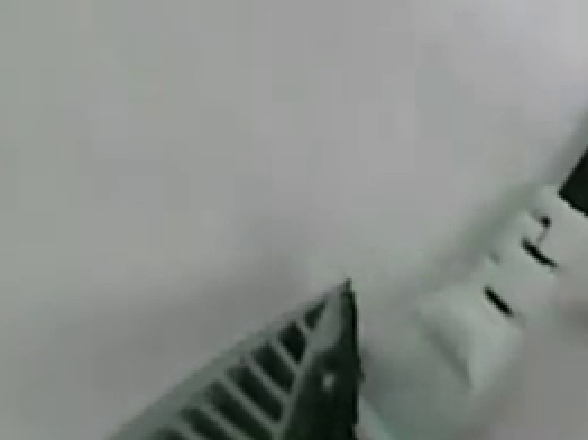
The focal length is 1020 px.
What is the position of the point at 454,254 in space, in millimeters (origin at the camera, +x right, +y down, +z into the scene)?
(22, 5, 142)

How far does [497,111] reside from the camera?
0.134 metres

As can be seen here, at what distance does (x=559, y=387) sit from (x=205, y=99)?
0.206 feet

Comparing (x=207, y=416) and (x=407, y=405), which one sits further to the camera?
(x=407, y=405)

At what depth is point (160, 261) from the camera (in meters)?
0.152

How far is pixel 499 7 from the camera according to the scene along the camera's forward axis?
0.129 meters

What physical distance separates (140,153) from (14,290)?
3.1 cm

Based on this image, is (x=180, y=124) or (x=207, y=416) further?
(x=180, y=124)

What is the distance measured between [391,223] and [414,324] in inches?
0.56

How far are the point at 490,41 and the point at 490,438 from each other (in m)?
0.056

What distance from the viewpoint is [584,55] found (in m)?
0.128

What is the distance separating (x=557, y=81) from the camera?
13.0 cm

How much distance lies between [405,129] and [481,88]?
0.039ft

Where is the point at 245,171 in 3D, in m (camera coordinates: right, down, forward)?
(-0.007, -0.007, 0.144)

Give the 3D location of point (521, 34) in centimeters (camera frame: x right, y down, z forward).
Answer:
(3.0, -2.4, 12.9)

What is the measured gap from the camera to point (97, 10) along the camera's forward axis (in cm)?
14.1

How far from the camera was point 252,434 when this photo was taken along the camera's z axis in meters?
0.104

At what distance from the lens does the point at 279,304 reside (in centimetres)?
15.1

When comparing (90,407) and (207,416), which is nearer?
(207,416)

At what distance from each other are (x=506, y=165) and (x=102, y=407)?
0.073 metres

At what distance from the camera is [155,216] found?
0.150m
